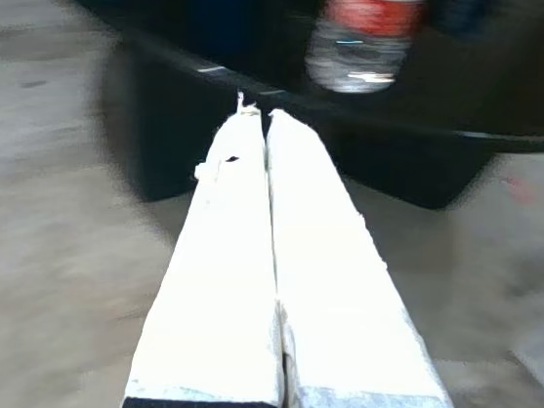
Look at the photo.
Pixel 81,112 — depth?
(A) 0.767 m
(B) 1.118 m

B

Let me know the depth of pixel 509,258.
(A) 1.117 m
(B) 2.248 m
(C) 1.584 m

A

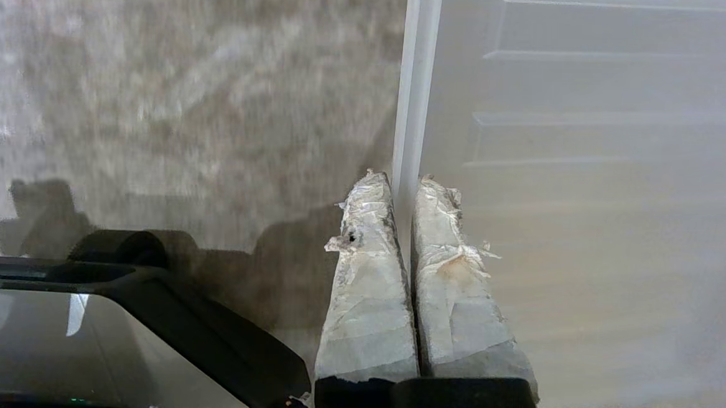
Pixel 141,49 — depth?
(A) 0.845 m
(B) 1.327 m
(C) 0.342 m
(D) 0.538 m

D

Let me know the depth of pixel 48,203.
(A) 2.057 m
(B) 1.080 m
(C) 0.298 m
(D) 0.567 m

D

